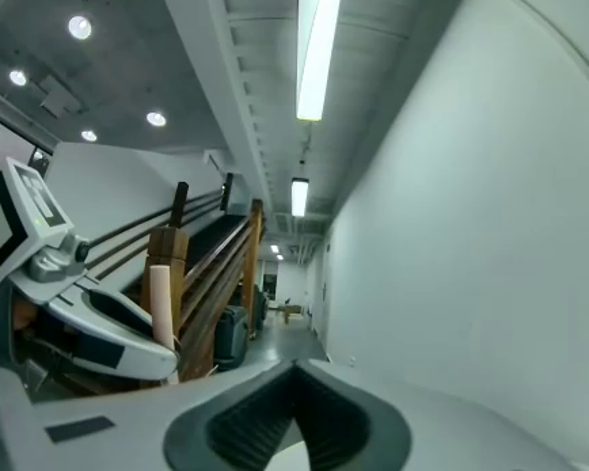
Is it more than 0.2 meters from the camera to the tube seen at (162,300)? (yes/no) No.
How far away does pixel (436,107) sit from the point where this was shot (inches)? 29.8
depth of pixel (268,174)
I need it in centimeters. 286.9
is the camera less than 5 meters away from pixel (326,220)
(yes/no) Yes.
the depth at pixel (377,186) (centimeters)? 151.2
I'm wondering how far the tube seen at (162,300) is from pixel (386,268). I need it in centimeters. 129.4
